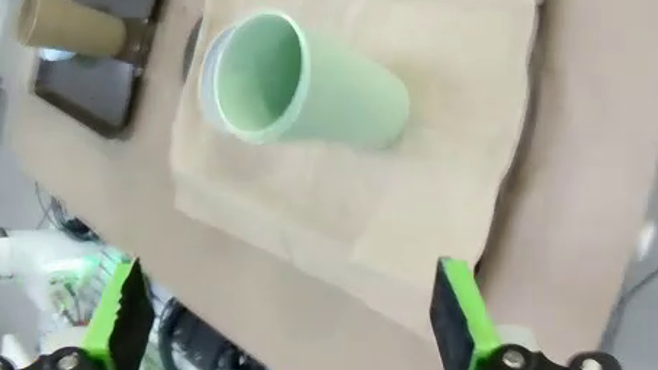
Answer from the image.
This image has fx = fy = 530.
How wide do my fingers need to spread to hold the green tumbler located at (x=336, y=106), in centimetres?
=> Approximately 7.8 centimetres.
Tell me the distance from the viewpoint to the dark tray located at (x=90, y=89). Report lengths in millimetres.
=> That's 832 millimetres.
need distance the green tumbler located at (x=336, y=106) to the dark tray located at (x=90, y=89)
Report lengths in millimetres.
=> Roughly 596 millimetres in a straight line.
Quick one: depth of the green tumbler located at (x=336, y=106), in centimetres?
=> It's about 35.5 centimetres away.
